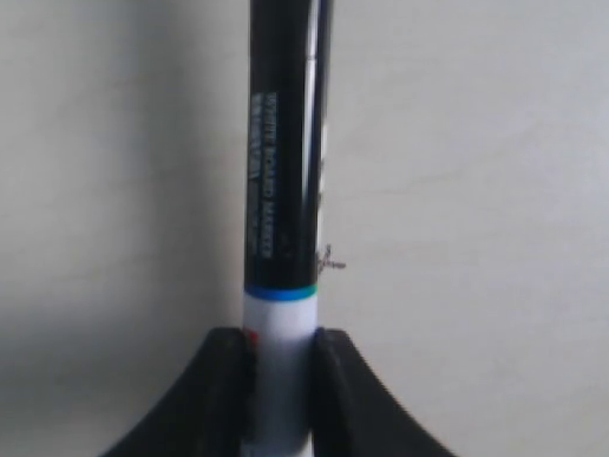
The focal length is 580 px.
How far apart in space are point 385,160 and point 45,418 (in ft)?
0.313

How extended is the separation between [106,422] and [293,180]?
7.6 centimetres

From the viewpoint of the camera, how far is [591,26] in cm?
13.1

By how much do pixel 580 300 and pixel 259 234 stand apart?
0.087m

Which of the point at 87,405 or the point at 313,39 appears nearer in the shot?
the point at 313,39

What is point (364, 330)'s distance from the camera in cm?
13.7

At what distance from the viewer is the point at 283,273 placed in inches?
3.96

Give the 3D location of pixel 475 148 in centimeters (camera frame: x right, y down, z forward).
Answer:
(3.8, -1.8, 13.2)

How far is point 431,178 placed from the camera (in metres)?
0.132

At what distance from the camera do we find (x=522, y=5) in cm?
12.7

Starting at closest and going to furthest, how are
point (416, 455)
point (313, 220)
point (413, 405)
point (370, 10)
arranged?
point (416, 455) < point (313, 220) < point (370, 10) < point (413, 405)

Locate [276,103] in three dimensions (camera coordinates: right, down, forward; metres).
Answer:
(-0.005, -0.020, 0.094)

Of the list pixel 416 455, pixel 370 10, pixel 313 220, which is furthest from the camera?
pixel 370 10

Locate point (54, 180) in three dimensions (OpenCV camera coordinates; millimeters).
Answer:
(-52, -10, 119)

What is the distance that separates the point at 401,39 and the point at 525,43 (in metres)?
0.028

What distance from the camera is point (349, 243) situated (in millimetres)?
132

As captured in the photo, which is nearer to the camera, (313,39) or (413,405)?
(313,39)

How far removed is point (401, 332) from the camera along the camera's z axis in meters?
0.138

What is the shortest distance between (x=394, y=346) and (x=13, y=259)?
0.286 ft

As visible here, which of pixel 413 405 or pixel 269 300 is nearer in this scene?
pixel 269 300

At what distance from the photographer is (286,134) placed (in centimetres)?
9.5

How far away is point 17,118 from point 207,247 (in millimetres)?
47

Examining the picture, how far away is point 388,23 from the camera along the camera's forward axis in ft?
0.406
